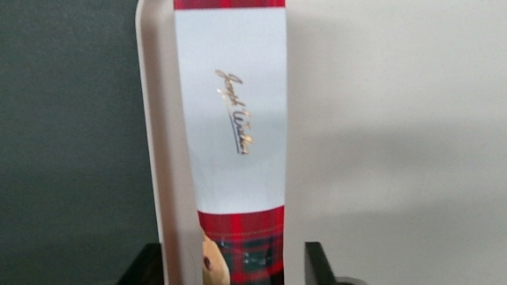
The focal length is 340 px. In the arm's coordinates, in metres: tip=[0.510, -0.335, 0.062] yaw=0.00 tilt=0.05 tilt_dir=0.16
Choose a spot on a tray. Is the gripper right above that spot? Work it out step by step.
Tray: pixel (410, 178)
Spot straight below the gripper: (230, 250)
Error right in the image ~ 0.118 m
Error up in the image ~ 0.017 m
Image right, in the arm's axes = (cos(yaw), sin(yaw)) = (cos(0.00), sin(0.00)) = (1.000, 0.000)
Image up, in the arm's axes = (-sin(yaw), cos(yaw)) = (0.000, 1.000)
Move = error right * image right + error up * image up = 0.118 * (1.000, 0.000) + 0.017 * (0.000, 1.000) = (0.118, 0.017) m
Target = tip + move = (0.510, -0.335) + (0.118, 0.017) = (0.628, -0.318) m
Distance to move = sqrt(0.118**2 + 0.017**2) = 0.119 m
Lined up (within 0.02 m)? 0.119 >= 0.02, so no
